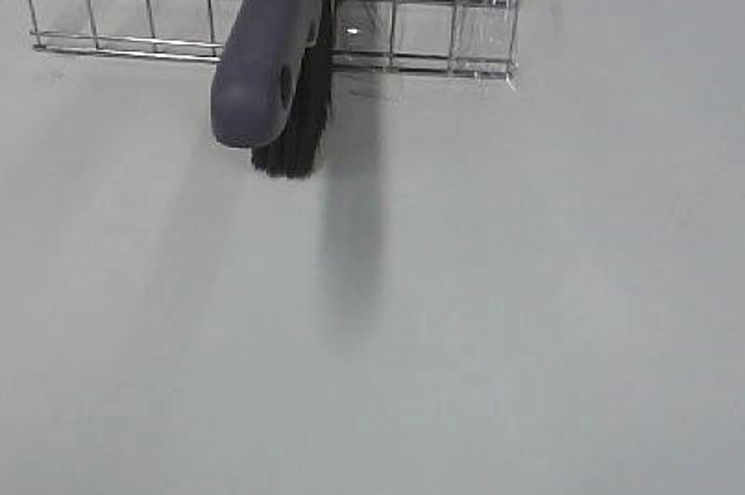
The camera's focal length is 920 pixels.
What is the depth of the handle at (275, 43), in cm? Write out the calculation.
Physical size ≈ 2.8 cm
Endpoints: (234, 29), (304, 53)
Apparent size = √((304 - 234)² + (53 - 29)²) = 74 px
Depth = focal length · physical size / apparent size = 920 · 2.8 / 74 = 34.8 cm
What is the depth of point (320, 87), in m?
0.514
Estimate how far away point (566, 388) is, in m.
0.422
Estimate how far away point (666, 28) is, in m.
0.602
